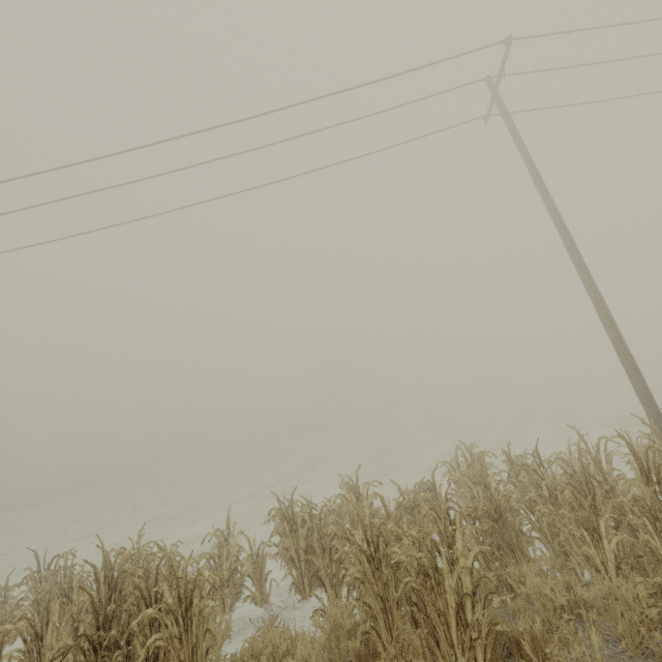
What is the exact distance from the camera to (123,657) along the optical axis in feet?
11.3

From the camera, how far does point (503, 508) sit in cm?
532

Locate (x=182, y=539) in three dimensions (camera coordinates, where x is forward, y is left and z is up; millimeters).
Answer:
(13352, 5987, -8407)

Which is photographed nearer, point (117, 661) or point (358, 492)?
point (117, 661)

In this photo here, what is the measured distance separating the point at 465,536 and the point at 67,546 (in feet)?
73.0

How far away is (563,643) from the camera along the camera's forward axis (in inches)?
140

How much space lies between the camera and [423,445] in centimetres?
2136

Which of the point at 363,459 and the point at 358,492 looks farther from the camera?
the point at 363,459

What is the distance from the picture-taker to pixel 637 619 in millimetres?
3281

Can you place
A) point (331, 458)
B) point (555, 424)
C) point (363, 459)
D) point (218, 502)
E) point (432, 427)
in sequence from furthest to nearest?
point (432, 427) → point (331, 458) → point (363, 459) → point (218, 502) → point (555, 424)

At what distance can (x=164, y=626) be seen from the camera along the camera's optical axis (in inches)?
130

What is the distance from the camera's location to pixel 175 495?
26.0m

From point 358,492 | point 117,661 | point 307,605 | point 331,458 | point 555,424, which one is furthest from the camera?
point 331,458

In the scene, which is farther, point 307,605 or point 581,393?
point 581,393

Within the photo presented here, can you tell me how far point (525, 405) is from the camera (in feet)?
91.5

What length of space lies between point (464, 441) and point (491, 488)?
14764mm

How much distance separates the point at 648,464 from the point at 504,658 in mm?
2870
